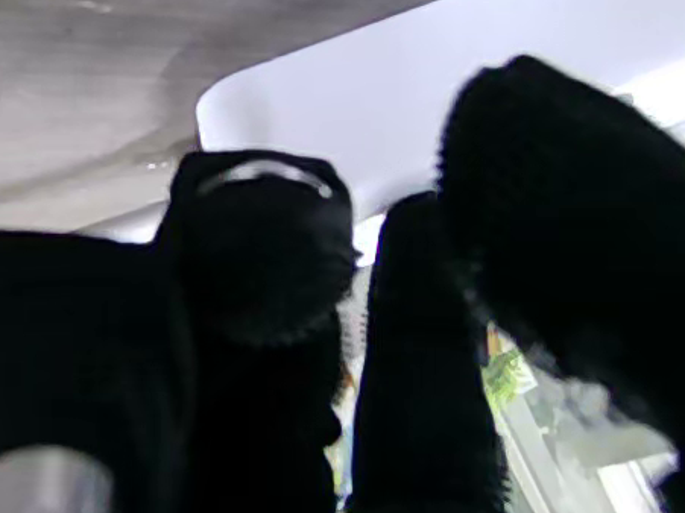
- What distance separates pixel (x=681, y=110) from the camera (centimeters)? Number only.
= 17.1
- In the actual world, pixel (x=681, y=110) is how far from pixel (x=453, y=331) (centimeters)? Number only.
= 8.0
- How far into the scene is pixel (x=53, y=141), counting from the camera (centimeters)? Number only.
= 13.9
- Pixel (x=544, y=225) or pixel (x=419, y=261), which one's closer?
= pixel (x=544, y=225)
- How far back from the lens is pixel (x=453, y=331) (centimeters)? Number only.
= 11.9
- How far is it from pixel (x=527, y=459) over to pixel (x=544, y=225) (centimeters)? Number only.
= 93.6
